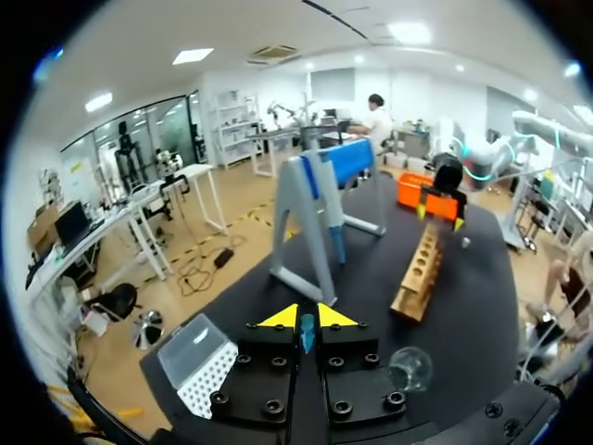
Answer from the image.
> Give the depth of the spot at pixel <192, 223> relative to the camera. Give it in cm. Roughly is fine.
220 cm
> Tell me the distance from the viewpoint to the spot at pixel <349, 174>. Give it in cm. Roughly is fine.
37 cm
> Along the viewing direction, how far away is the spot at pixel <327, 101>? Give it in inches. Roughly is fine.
201 in
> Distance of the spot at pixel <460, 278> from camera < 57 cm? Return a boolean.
true
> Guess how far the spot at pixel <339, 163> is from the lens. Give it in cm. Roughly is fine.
35 cm
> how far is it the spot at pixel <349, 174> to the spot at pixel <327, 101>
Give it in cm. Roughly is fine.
617 cm
